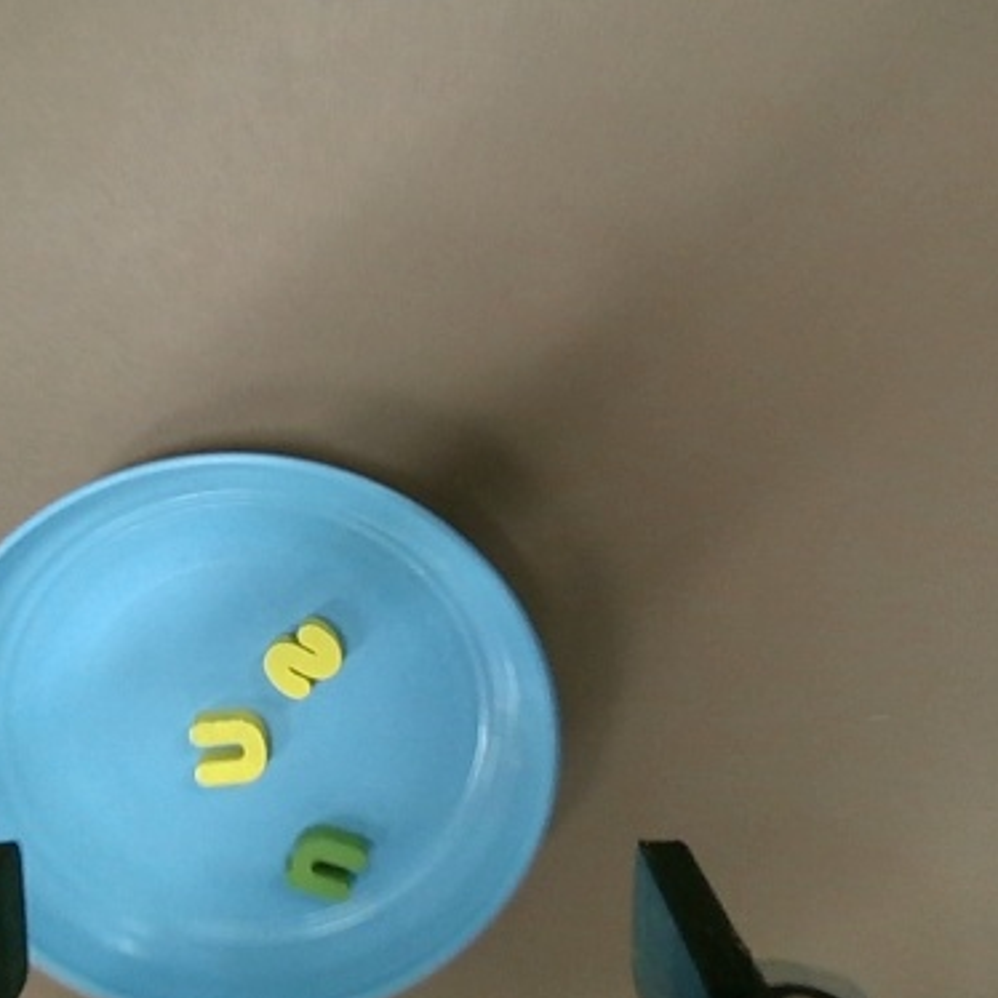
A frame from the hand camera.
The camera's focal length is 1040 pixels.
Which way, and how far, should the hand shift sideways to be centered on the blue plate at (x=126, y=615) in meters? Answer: left: 0.075
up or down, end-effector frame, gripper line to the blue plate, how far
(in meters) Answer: up: 0.004
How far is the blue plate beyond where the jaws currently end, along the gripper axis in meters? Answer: 0.160
